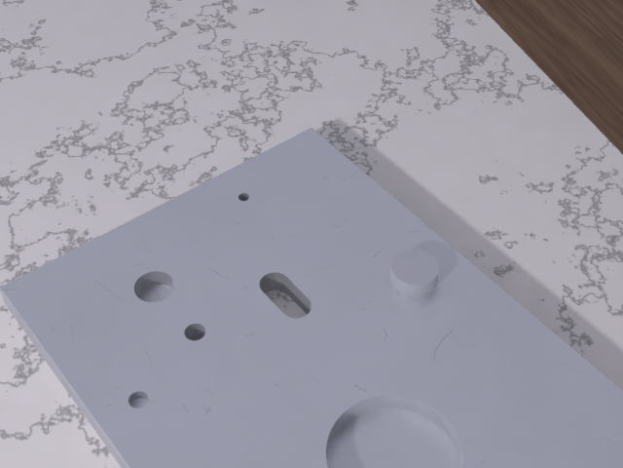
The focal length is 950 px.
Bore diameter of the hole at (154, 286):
0.6 inches
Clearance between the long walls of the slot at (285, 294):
0.5 inches
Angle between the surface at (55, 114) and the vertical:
90°
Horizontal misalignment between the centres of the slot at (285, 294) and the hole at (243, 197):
2.2 inches
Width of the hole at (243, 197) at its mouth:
0.2 inches
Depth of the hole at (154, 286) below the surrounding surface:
0.3 inches
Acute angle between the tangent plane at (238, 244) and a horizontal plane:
0°
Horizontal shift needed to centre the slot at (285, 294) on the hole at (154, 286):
2.0 inches
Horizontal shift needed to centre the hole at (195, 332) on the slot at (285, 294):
1.5 inches
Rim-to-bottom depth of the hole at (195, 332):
0.3 inches
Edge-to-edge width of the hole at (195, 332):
0.3 inches
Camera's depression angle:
47°
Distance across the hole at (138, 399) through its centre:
0.3 inches
